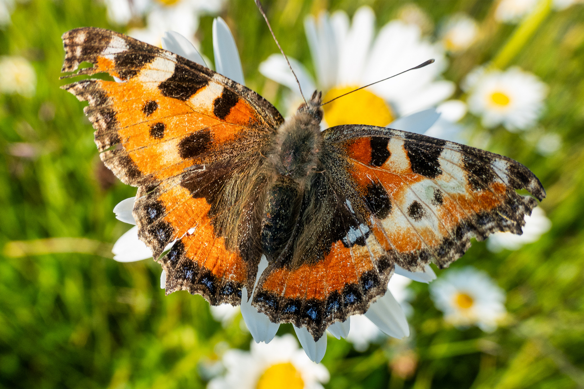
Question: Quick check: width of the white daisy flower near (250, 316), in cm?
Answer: 3.6cm.

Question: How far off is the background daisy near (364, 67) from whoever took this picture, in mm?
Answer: 74mm.

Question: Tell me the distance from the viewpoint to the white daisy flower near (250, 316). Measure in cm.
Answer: 4.8cm.

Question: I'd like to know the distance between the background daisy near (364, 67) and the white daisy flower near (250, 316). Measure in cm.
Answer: 4.4cm.

